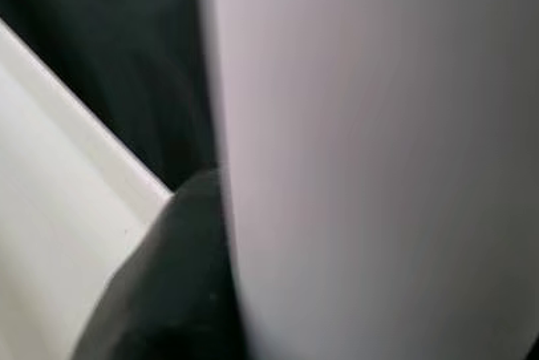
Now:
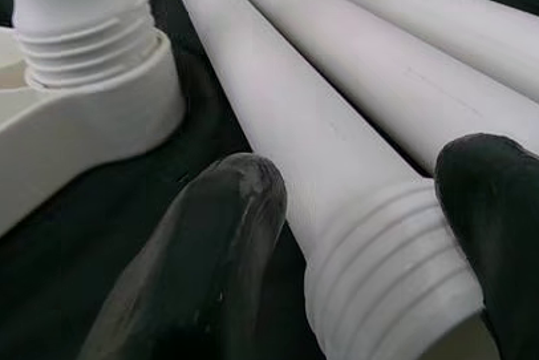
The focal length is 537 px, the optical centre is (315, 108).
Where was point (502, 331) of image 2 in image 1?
on the gripper
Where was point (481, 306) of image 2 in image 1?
on the gripper
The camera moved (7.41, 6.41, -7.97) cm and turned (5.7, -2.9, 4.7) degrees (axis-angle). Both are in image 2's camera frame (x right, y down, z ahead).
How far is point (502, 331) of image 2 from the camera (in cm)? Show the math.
In image 1: it moves with the camera, so can't triangulate
Depth by eye ≈ 7.3 cm
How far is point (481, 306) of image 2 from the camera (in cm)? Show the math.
In image 1: it moves with the camera, so can't triangulate
Depth by eye ≈ 8.2 cm
